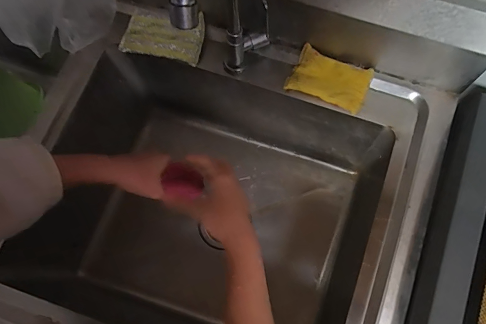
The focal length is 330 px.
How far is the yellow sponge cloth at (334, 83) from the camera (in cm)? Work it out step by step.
Endpoints: (294, 67), (365, 96)
Physical size ≈ 12.4 cm
Size in the image = √((365 − 294)² + (96 − 67)²) = 77 px
Depth = focal length × physical size / size in the image = 330 × 12.4 / 77 = 53.1 cm
